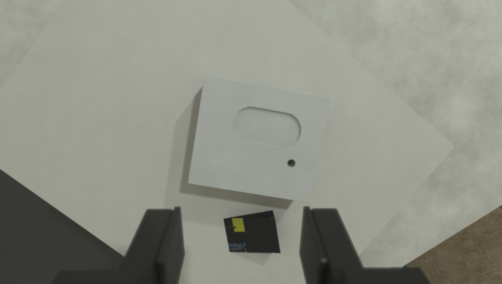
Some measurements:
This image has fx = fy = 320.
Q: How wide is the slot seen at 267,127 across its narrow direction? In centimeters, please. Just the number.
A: 3.8
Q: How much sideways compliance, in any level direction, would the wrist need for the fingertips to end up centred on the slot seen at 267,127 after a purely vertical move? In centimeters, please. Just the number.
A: 3.4
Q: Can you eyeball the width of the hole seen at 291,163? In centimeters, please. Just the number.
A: 0.9
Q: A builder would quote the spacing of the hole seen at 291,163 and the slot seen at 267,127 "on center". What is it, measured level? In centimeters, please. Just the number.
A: 4.7
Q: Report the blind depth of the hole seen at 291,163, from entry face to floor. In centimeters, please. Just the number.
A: 1.6
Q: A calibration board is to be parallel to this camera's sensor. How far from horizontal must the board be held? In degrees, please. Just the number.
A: 8
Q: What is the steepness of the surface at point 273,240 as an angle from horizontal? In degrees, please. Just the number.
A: 22
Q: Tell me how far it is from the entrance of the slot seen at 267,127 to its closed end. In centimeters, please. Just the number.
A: 0.3
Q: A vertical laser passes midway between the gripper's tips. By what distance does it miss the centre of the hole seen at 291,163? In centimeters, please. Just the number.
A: 5.9
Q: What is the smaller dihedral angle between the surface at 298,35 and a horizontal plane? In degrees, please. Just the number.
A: 0
